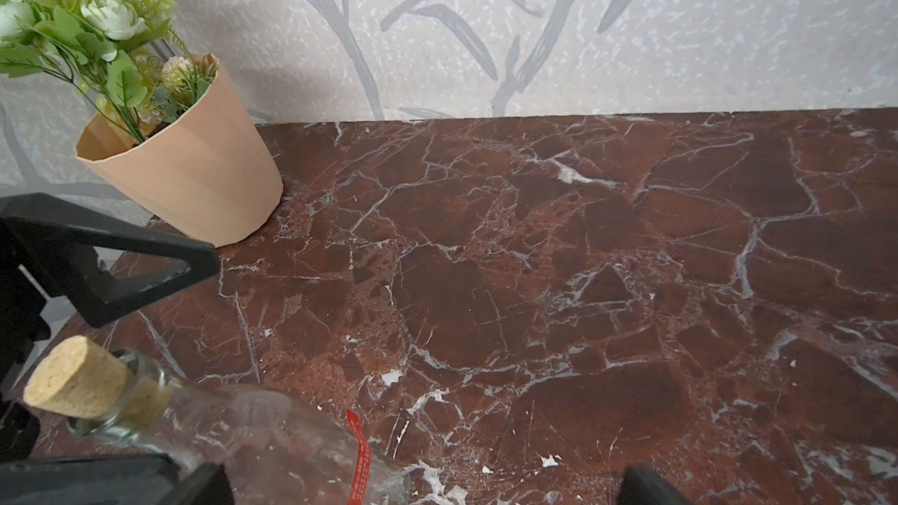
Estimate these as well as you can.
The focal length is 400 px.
How far is the cork at <79, 379> from the flower pot at <202, 174>, in centimetres? No need to be exact. Reply in plain English. Close to 41cm.
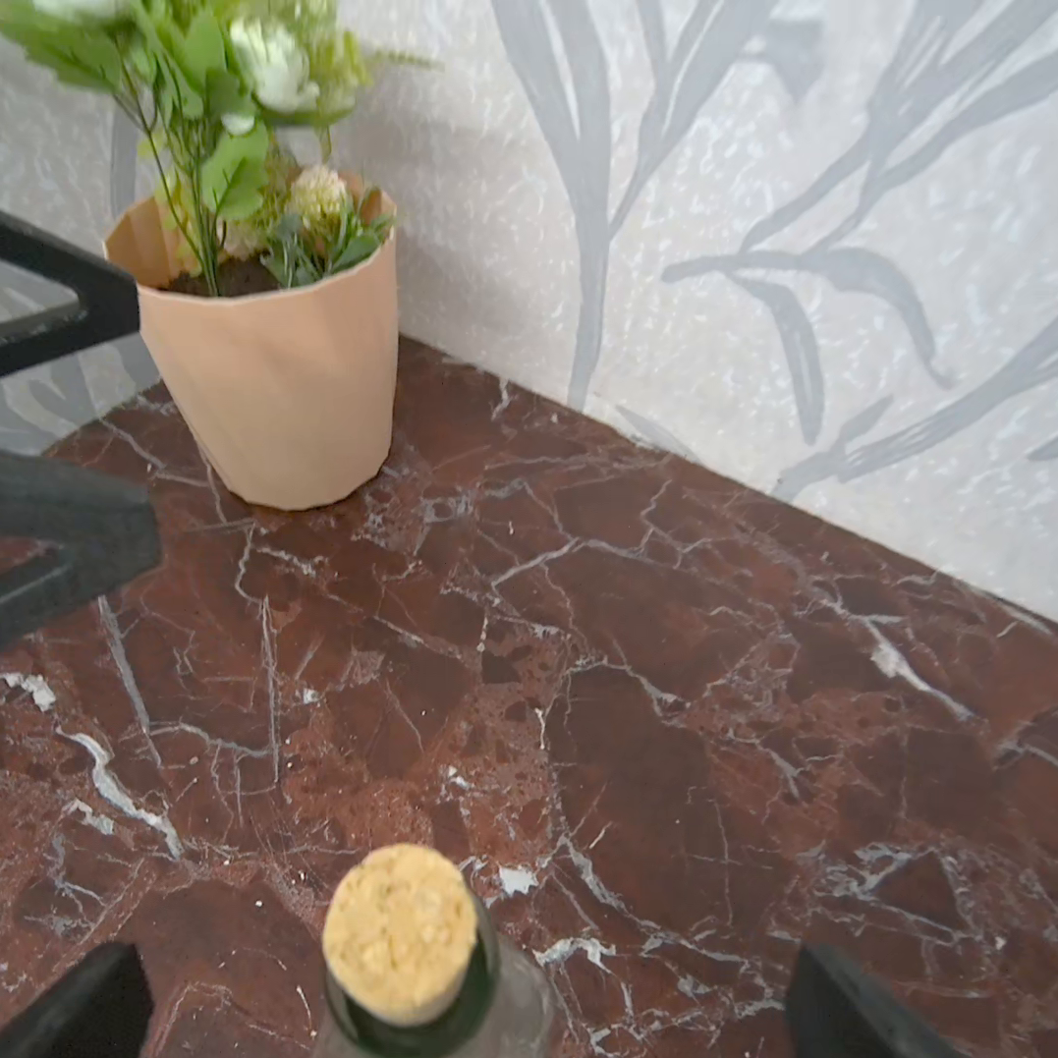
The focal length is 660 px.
How far is the cork at <401, 918> from the flower pot at <277, 365>, in centimetres? No need to be exact. Reply in plain English. Close to 40cm.
